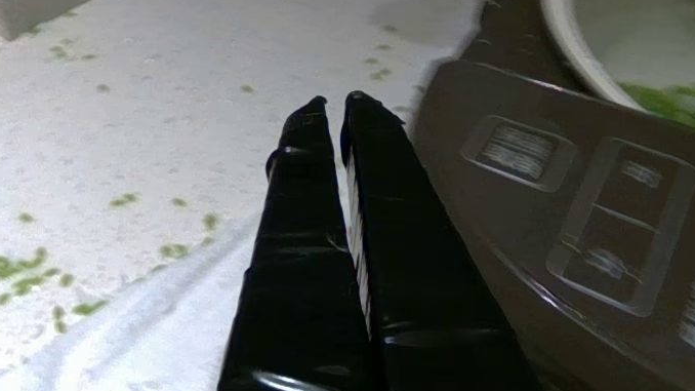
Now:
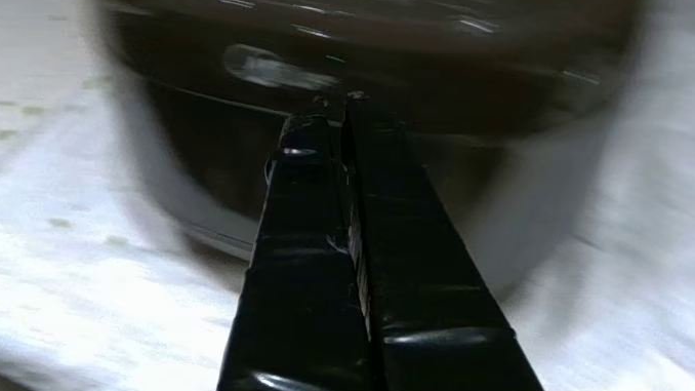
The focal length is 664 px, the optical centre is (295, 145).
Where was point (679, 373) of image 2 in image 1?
out of view
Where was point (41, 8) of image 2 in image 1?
[229, 72]
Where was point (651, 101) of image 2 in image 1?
out of view
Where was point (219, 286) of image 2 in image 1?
out of view
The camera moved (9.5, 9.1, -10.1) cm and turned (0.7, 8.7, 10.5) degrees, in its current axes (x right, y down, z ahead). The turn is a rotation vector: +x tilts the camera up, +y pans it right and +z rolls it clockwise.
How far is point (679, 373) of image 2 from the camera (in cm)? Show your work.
In image 1: out of view, so can't triangulate
Estimated depth ~ 32.0 cm
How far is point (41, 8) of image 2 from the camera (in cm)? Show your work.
In image 1: (229, 72)
Lens distortion: small
Corrected for the turn = (229, 72) rotated by (-0.7, -8.7, -10.5) degrees = (114, 101)
Disparity in y = 101 - 8 = 93 px
Pixels from centre = 101 - 145 = -44 px
Depth = (focal length * move down - pixels from centre * move ahead) / disparity = (664 * 9.1 - (-44) * (-10.1)) / 93 = (6042.4 - 444.4) / 93 = 5598 / 93 = 60.2 cm
